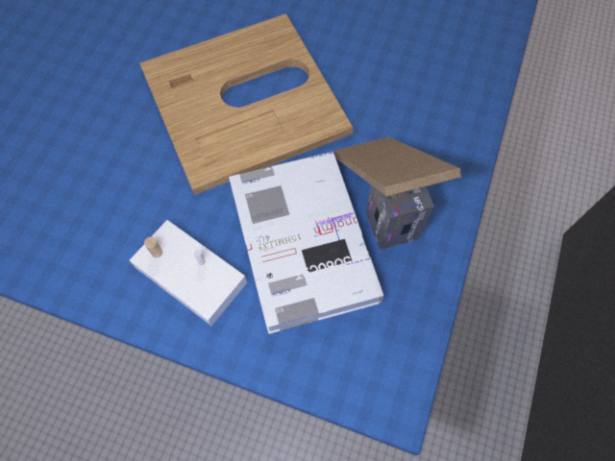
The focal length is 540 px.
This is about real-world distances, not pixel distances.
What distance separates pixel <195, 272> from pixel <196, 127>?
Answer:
0.20 m
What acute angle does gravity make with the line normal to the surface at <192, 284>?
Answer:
0 degrees
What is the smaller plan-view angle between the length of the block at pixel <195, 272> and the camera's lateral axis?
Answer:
36 degrees
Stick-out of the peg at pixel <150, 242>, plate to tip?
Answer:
0.03 m
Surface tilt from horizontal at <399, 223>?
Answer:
90 degrees
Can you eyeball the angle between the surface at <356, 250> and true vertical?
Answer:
90 degrees
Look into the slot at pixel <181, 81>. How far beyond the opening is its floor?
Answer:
0.01 m
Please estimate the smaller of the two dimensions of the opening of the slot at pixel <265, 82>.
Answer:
0.05 m
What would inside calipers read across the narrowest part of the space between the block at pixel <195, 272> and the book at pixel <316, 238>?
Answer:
0.01 m
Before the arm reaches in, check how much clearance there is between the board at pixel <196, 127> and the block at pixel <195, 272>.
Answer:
0.05 m
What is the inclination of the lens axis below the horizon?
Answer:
66 degrees
